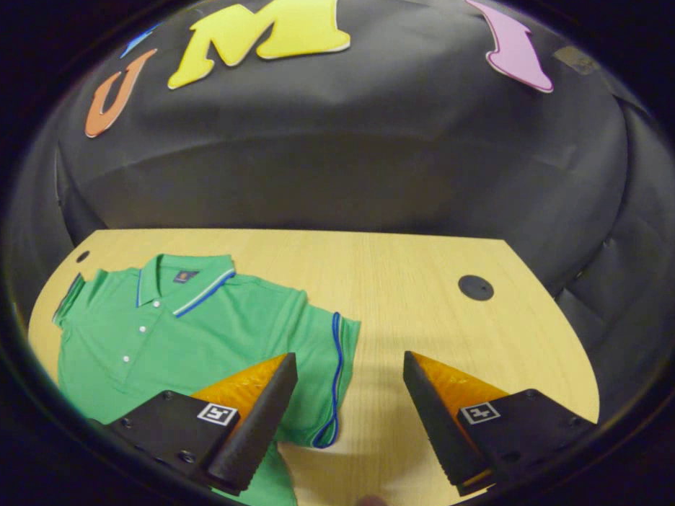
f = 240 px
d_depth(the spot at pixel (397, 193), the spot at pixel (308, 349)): 152mm
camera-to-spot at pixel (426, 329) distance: 223mm
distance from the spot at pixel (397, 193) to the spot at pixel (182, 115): 429mm
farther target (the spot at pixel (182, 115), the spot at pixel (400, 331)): the spot at pixel (182, 115)
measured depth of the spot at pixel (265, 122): 287mm
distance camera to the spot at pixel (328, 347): 207mm
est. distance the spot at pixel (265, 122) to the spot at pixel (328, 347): 356mm
